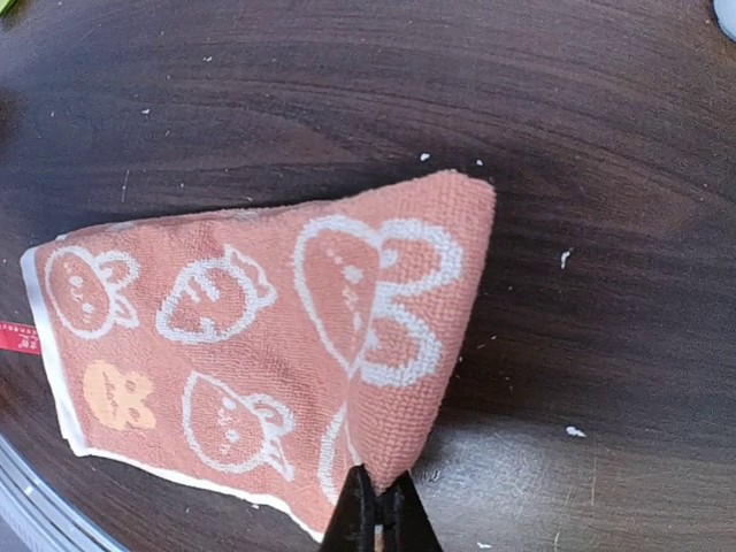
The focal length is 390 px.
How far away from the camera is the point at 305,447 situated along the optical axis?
0.438 ft

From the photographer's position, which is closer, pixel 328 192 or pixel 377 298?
pixel 377 298

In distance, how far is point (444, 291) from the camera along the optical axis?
0.277 feet

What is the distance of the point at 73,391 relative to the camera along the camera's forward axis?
168mm

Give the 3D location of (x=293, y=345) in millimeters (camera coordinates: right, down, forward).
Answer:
(-29, 26, 136)

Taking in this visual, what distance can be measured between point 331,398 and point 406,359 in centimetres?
5.4

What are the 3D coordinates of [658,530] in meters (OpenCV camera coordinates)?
(0.131, 0.118, 0.118)

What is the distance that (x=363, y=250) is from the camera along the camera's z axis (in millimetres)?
113

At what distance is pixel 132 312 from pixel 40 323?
82mm

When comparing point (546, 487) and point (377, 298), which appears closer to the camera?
point (377, 298)

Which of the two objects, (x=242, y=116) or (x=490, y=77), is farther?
(x=242, y=116)

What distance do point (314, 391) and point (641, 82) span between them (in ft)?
0.606

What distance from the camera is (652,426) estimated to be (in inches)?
4.86

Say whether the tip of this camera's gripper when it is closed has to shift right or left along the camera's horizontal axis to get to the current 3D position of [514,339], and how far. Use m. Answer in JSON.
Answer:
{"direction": "right", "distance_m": 0.051}

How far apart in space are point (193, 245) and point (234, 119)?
0.067 m

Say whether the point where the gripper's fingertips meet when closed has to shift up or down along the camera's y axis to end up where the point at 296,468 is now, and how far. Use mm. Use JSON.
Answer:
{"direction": "down", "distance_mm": 20}

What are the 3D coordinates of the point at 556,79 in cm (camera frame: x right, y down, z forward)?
(7.6, -8.0, 13.6)

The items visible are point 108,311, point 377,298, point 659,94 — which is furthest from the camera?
point 108,311

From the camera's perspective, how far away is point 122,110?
7.43 inches

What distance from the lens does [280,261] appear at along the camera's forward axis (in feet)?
0.443

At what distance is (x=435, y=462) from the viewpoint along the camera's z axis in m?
0.144

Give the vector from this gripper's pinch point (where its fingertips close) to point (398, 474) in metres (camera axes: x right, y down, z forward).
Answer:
(0.004, -0.007, -0.007)

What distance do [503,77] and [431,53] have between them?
32 mm

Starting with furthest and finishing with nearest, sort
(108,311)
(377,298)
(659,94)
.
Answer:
(108,311)
(659,94)
(377,298)

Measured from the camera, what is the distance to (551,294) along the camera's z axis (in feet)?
0.446

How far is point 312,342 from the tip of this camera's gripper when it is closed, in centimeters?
5.6

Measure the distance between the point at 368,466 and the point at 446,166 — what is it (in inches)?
4.33
